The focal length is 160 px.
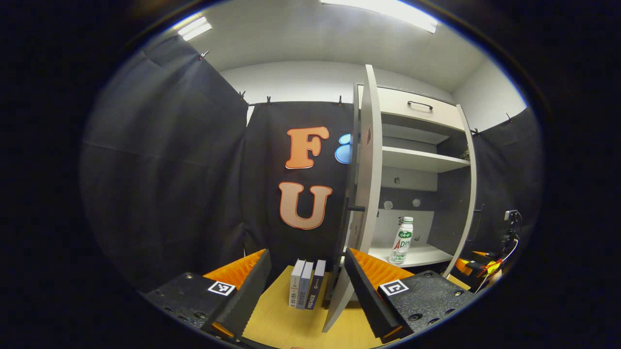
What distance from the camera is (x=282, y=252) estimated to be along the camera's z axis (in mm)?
879

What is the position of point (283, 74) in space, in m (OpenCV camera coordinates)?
(-0.372, -1.641, 1.732)

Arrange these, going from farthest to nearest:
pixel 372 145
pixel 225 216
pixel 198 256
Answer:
pixel 225 216
pixel 198 256
pixel 372 145

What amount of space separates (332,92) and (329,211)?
5.157 ft

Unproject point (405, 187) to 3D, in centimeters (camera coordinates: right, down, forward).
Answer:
(48.6, 6.4, 68.2)

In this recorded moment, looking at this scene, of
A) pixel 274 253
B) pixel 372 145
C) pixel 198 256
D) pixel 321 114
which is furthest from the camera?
pixel 321 114

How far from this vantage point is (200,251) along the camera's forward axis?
53.4cm

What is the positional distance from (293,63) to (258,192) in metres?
2.228

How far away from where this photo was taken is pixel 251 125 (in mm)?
1018

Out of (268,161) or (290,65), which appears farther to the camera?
(290,65)

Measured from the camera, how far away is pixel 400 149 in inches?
18.47

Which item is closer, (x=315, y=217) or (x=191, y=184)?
(x=191, y=184)

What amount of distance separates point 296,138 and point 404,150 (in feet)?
2.222

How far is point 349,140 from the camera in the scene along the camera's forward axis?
35.10 inches

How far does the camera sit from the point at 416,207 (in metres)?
0.652

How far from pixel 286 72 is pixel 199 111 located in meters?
1.796

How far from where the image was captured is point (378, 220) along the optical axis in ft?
2.239

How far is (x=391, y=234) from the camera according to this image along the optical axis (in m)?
0.656

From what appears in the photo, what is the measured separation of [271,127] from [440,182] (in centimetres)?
113.9

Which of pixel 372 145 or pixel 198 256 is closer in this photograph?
pixel 372 145

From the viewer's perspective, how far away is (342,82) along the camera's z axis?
1613mm

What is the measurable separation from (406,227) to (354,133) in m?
0.400

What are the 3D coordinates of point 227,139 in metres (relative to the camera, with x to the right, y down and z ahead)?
(-0.485, -0.246, 0.798)
